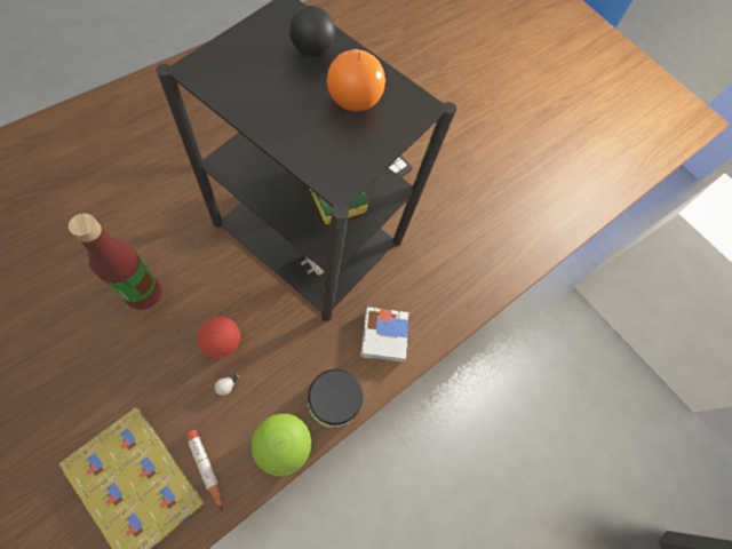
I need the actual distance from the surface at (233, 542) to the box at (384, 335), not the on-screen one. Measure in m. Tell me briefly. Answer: Looks like 0.946 m.
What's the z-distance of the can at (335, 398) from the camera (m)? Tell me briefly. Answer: 0.707 m, roughly.
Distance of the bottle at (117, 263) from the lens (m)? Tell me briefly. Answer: Approximately 0.625 m.
